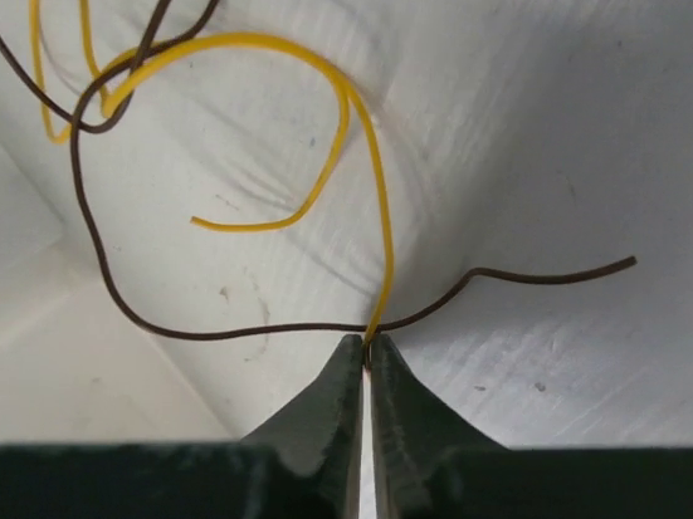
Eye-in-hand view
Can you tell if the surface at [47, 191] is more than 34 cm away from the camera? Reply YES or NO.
NO
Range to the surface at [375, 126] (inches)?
4.6
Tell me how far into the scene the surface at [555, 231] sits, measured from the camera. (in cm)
10.8
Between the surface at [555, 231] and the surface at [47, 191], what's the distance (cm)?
17.5
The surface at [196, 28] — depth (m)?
0.126
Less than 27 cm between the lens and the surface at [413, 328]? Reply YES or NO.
YES
